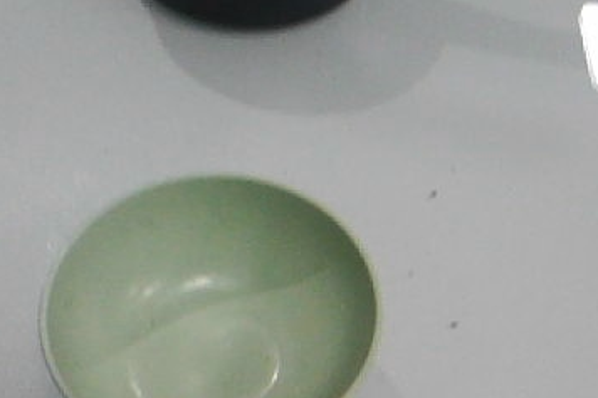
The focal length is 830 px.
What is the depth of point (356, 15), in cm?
51.3
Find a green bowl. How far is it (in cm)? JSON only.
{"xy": [210, 308], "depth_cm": 38.9}
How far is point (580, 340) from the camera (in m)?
0.393
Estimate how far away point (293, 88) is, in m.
0.477
